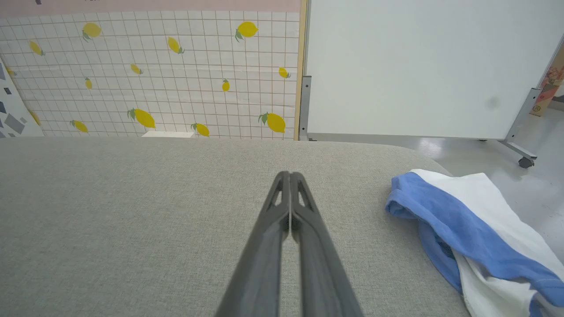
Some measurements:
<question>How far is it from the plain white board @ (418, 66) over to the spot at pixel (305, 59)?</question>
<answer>Best guess: 51 cm.</answer>
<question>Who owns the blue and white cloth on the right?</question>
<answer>The photo can't show who owns the cloth.</answer>
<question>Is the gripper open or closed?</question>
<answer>The gripper looks closed, with its two fingertips together.</answer>
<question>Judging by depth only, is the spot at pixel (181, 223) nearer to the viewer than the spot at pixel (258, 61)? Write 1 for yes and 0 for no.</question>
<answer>1</answer>
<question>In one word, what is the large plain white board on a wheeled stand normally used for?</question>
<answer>Writing</answer>
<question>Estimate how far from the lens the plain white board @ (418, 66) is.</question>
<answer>I'd estimate 96 cm.</answer>
